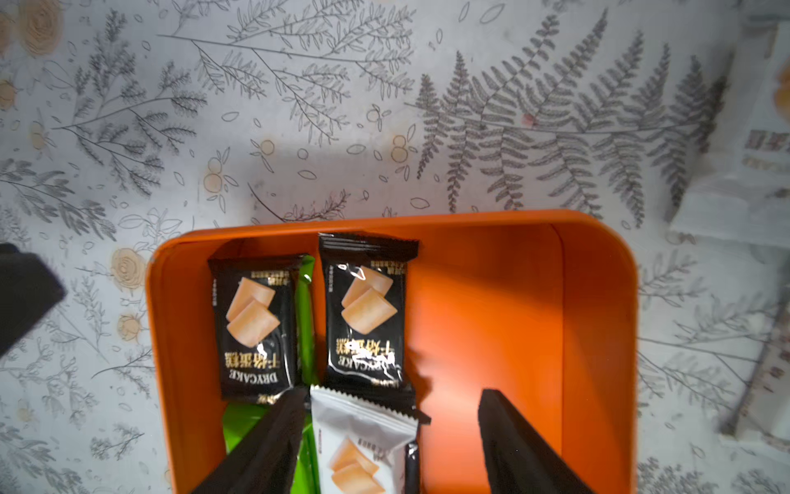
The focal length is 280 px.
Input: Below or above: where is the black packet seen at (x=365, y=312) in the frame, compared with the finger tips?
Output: above
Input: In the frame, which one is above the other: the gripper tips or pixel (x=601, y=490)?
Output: the gripper tips
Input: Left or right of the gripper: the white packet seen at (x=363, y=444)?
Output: left
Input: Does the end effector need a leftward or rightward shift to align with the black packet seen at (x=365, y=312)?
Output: left
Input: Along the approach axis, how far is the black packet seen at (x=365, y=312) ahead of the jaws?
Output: 5.0 centimetres
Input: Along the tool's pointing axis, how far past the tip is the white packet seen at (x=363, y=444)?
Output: 1.4 centimetres
